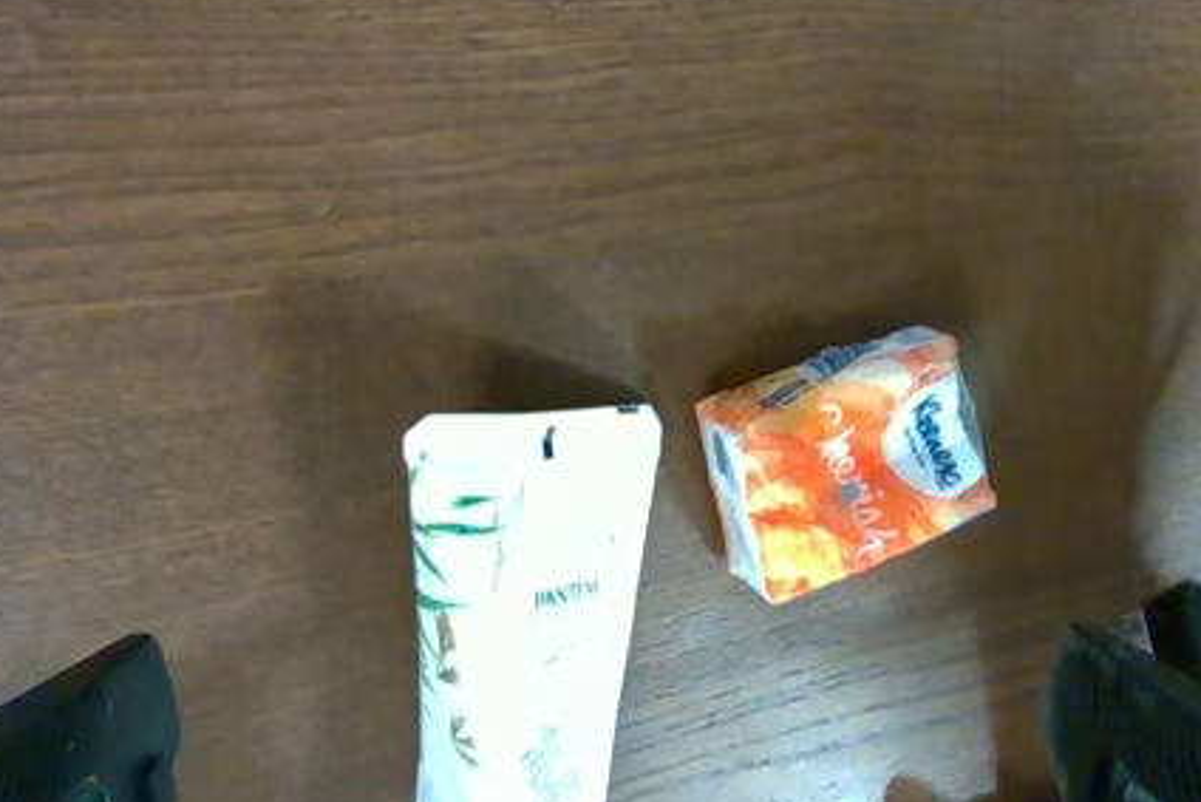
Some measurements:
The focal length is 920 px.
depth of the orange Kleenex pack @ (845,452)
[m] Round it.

It's 0.24 meters away.

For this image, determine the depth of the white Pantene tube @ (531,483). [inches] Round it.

Close to 8 inches.

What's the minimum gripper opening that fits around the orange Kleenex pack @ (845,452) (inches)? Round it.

I'd say 3 inches.

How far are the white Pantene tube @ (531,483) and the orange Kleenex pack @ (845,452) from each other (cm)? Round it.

8 centimeters or so.

